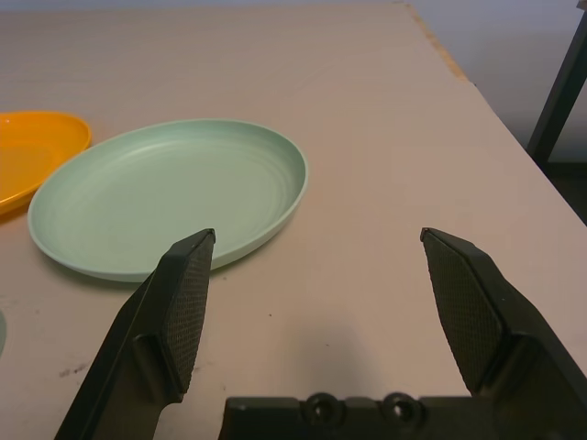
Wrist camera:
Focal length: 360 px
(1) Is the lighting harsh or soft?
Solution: Fairly soft
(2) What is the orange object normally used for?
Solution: It looks like a plate, which is normally used for serving food.
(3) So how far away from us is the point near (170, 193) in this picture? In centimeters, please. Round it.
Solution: 27 cm
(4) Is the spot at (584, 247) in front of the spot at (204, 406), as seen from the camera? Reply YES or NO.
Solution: NO
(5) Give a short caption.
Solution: Robot gripper above a table with plates
